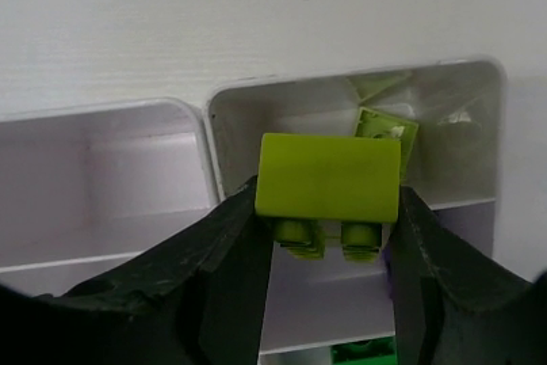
If you measured the lime-green lego at (314, 177) with a tape, what would you get along its longest side in centimetres? Format: JSON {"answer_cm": 3.1}
Quick one: the green lego at (366, 361) or the lime-green lego at (314, 177), which is farther out from the camera? Format: JSON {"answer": "green lego"}
Tell me the width of the lime-green lego at (314, 177) in the real world. [centimetres] Format: JSON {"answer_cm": 1.8}
